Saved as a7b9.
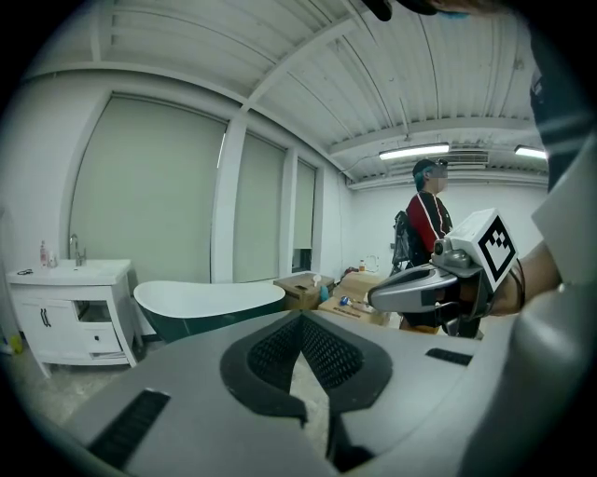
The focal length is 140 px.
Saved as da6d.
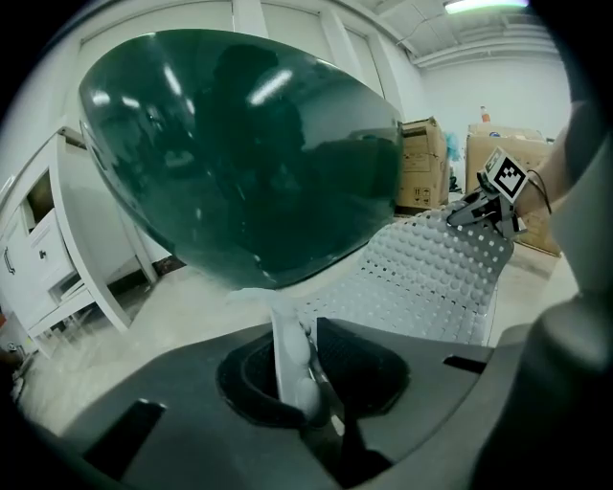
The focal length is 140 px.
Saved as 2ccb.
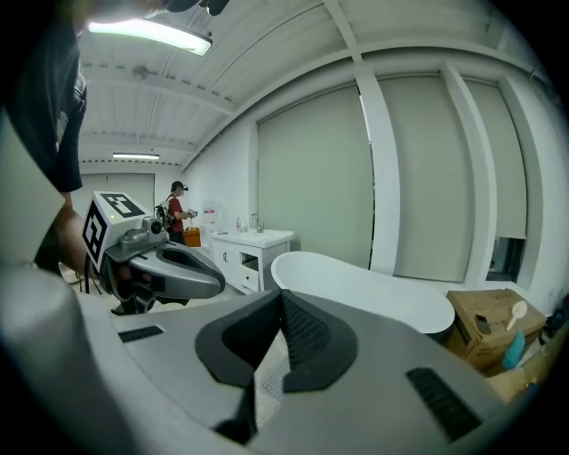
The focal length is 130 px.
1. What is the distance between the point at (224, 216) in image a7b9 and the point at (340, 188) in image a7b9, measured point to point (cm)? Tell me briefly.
Just about 268 cm.
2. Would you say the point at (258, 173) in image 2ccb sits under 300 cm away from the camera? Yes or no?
Yes.
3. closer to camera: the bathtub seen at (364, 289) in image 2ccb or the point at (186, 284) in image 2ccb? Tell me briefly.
It's the point at (186, 284) in image 2ccb.
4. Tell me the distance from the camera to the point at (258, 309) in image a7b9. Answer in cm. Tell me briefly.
101 cm or so.
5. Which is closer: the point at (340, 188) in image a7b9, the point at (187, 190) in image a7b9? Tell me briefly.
The point at (187, 190) in image a7b9, I think.
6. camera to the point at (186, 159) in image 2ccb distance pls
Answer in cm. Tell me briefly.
The depth is 355 cm.
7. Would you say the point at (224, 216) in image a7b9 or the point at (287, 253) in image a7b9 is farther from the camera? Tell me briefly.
the point at (287, 253) in image a7b9
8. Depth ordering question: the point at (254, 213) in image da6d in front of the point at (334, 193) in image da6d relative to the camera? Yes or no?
Yes.
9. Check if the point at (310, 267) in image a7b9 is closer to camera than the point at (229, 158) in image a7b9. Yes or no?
No.
